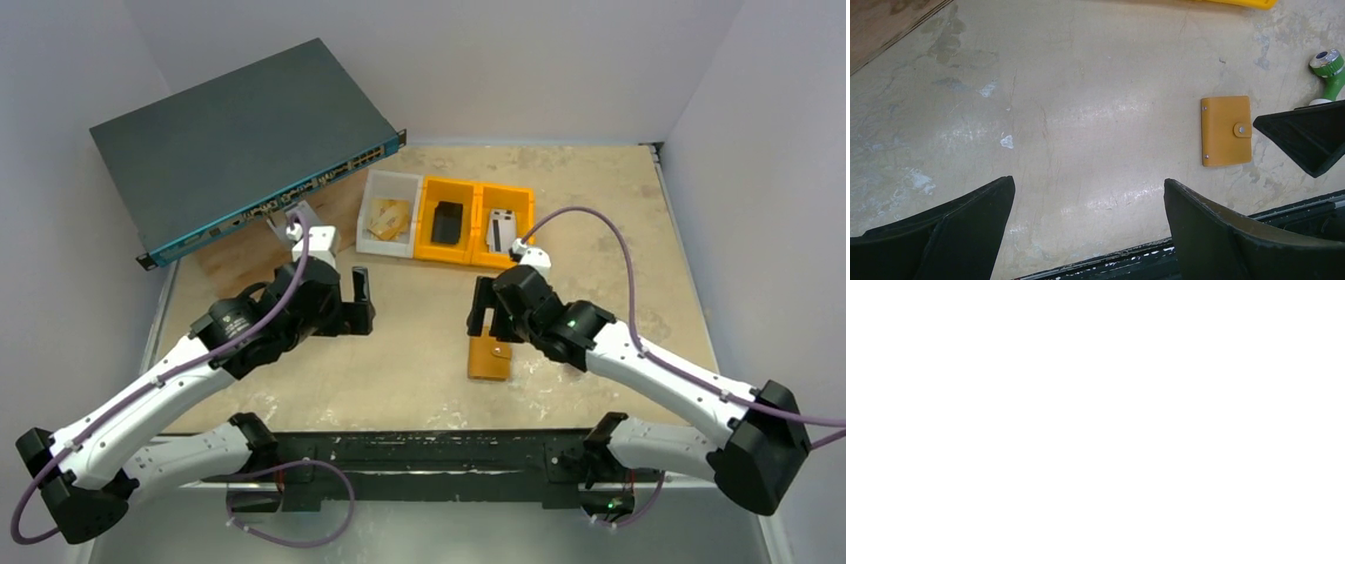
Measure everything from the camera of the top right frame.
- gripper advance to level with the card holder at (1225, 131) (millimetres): 183
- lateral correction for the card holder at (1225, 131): right
